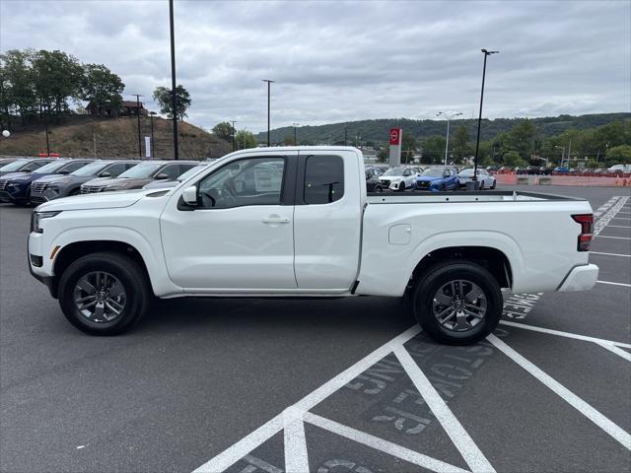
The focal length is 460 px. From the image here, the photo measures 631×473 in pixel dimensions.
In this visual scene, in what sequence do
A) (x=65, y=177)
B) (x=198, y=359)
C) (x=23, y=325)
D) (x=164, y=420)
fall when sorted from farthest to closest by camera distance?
(x=65, y=177)
(x=23, y=325)
(x=198, y=359)
(x=164, y=420)

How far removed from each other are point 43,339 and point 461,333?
164 inches

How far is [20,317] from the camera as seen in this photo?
17.0 feet

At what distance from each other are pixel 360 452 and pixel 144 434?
141 cm

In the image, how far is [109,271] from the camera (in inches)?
180

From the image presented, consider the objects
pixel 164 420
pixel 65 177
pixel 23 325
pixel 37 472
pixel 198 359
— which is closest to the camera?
pixel 37 472

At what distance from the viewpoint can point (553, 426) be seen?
315cm

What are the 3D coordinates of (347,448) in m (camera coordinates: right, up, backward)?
(0.20, -1.33, -2.87)

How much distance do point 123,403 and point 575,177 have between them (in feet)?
152

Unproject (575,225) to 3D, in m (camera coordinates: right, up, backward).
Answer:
(2.43, 0.11, -4.30)

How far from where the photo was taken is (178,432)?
119 inches

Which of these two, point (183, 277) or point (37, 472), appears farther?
point (183, 277)

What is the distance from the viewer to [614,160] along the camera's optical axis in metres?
71.6

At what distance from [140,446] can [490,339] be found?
3473 millimetres

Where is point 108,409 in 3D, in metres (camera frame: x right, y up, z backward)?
(-1.49, -1.25, -3.31)

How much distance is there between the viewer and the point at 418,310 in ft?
14.7

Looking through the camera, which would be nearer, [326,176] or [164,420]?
[164,420]

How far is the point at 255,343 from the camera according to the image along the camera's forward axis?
455 centimetres

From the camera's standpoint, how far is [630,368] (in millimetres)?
4082

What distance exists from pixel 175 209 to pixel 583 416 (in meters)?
3.81

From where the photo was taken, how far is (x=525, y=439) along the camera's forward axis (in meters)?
2.99

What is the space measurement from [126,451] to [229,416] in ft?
2.26

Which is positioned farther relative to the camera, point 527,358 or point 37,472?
point 527,358
